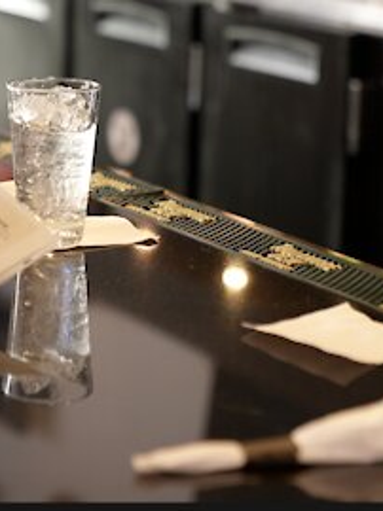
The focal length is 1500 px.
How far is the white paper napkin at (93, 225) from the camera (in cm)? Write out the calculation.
Opposite edges: (0, 184), (158, 238)
Real size ≈ 15.1 cm
Size in the image = √((158 − 0)² + (238 − 184)²) = 167 px
Distance = focal length × real size / size in the image = 1500 × 15.1 / 167 = 135.6 cm
